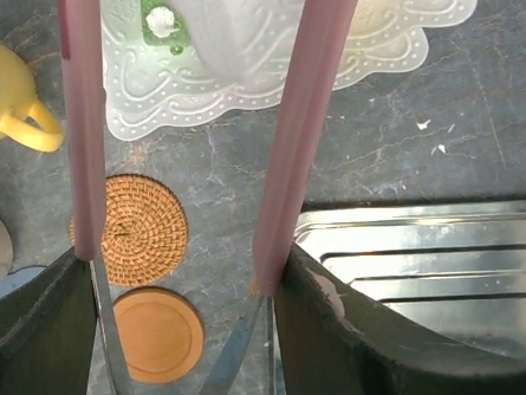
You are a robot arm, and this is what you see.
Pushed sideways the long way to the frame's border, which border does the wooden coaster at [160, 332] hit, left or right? Right.
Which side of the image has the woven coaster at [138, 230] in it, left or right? Left.
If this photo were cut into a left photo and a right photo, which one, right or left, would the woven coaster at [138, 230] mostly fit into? Left.
